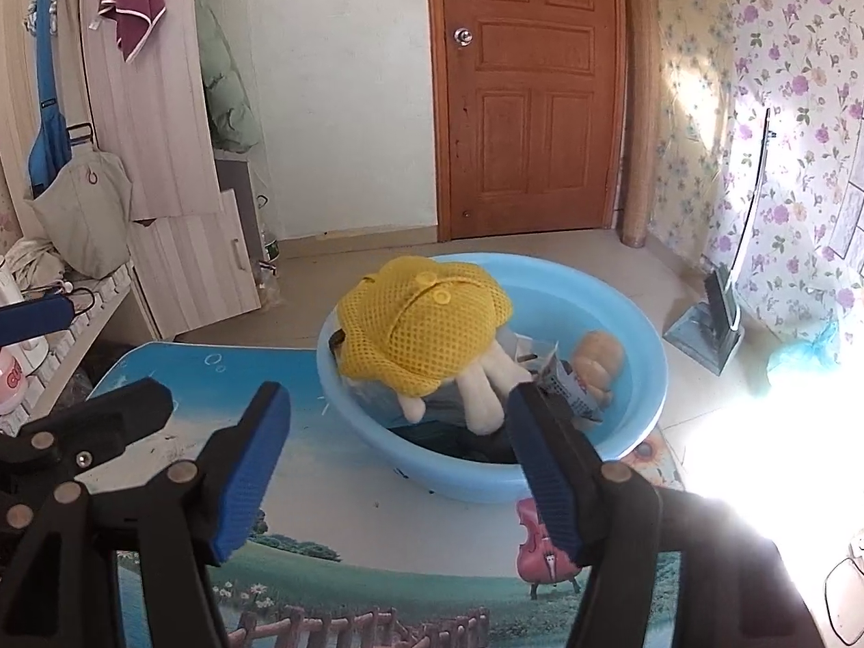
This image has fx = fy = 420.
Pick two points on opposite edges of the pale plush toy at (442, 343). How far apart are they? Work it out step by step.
Real size ≈ 10.3 cm
Edges: (340, 325), (507, 355)
Size in pixels = √((507 − 340)² + (355 − 325)²) = 170 px
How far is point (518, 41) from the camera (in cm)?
143.8
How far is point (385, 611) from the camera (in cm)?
19.7
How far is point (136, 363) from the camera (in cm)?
42.5
